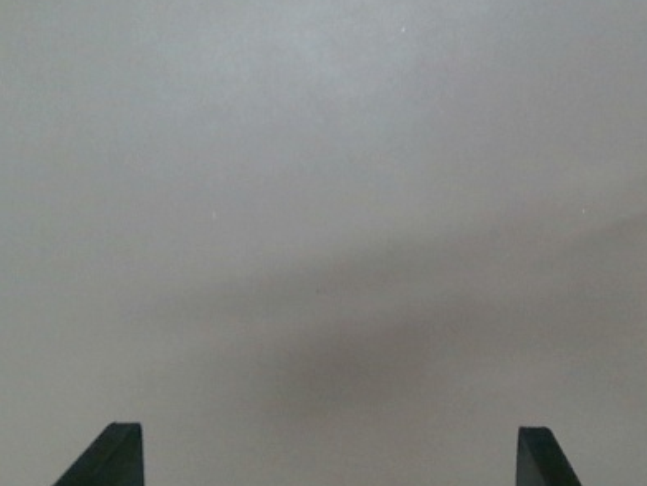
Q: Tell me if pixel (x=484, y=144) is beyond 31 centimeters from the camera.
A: yes
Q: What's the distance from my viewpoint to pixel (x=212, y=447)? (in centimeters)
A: around 58.2 centimeters
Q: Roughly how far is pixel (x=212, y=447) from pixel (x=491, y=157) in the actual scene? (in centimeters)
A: around 34.8 centimeters
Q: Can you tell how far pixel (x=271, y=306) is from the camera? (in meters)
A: around 0.555 meters
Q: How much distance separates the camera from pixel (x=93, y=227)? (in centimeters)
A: around 54.9 centimeters
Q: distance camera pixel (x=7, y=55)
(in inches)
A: around 20.6 inches
